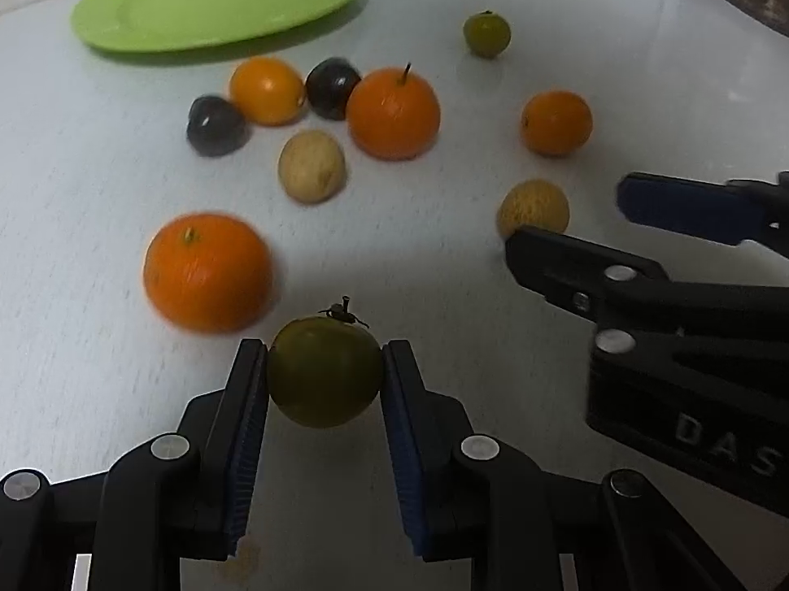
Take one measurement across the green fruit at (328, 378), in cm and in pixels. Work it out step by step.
Actual size ≈ 2.7 cm
Edges: (299, 318), (349, 420)
Size in pixels = √((349 − 299)² + (420 − 318)²) = 114 px
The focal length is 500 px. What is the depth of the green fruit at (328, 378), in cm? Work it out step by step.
Distance from the camera = focal length × actual size ÷ size in pixels = 500 × 2.7 ÷ 114 = 11.8 cm
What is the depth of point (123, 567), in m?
0.049
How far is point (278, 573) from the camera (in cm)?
11.1
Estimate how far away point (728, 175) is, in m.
0.215
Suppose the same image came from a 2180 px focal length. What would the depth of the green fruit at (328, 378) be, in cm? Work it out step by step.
Distance from the camera = focal length × actual size ÷ size in pixels = 2180 × 2.7 ÷ 114 = 51.6 cm
